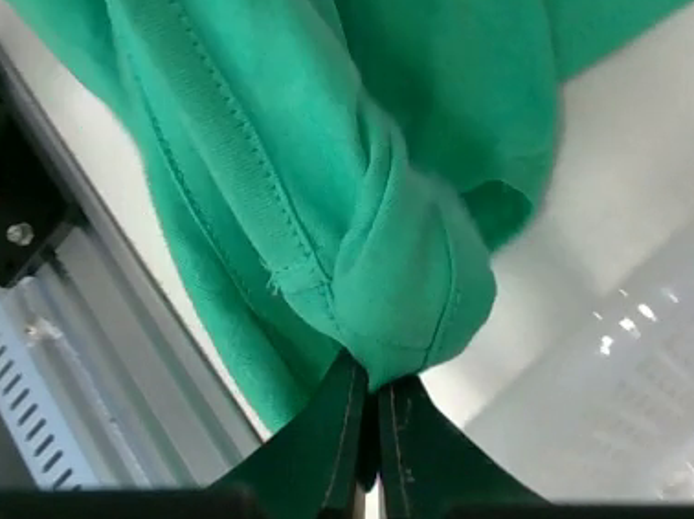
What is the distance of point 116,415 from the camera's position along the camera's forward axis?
0.38 meters

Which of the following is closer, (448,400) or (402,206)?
(402,206)

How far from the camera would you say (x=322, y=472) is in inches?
3.30

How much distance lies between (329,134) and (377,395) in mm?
47

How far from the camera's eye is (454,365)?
30.8 centimetres

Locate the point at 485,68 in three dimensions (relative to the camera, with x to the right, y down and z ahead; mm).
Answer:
(53, -73, 273)

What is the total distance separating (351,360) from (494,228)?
0.17 meters

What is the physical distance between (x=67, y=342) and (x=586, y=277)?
284 mm

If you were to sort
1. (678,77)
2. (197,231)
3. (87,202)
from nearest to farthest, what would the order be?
(197,231), (678,77), (87,202)

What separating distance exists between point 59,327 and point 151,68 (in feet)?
1.02

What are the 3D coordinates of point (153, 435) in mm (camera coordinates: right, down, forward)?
(-100, 91, 372)

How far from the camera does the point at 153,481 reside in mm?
367

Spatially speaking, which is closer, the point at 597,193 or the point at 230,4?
the point at 230,4

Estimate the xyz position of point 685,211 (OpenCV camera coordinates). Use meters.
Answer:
(0.133, -0.019, 0.276)

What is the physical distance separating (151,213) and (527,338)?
0.711ft

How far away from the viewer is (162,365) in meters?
0.38

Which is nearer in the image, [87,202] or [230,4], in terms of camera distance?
[230,4]

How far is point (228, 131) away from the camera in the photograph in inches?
5.30

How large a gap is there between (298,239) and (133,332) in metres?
0.28

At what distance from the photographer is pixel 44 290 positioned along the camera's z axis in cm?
42.2

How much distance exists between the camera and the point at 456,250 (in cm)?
12.9

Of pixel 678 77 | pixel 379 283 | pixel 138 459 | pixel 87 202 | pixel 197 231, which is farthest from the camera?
pixel 87 202

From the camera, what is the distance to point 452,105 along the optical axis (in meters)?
0.27
